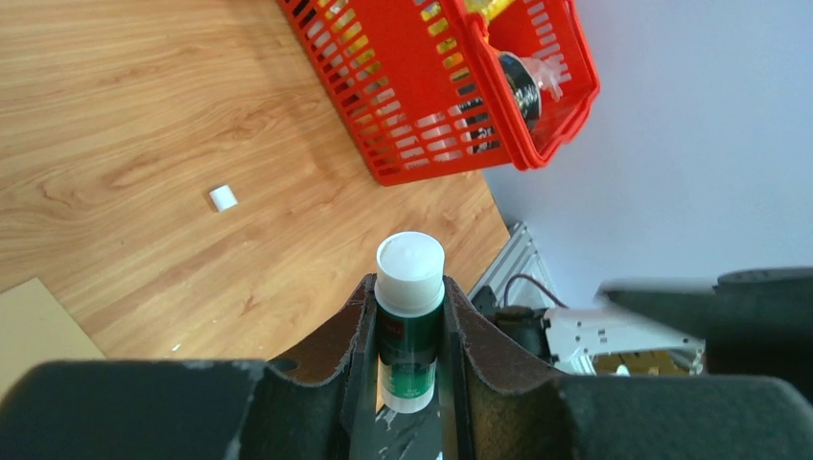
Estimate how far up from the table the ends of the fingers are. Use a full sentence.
To bring its tips level with the table, the hand must descend 12.0 inches.
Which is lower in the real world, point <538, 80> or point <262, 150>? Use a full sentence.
Of point <538, 80> and point <262, 150>, point <262, 150> is lower.
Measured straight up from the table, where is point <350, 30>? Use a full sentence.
Measured up from the table, point <350, 30> is at 3.7 inches.
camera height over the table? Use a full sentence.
The lens's height over the table is 16.1 inches.
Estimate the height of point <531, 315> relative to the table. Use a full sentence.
Relative to the table, the height of point <531, 315> is 5.5 inches.
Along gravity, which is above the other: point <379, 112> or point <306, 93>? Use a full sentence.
The one that's higher is point <379, 112>.
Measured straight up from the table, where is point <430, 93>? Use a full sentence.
Point <430, 93> is 6.2 inches above the table.
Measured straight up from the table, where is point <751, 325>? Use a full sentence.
Point <751, 325> is 15.5 inches above the table.
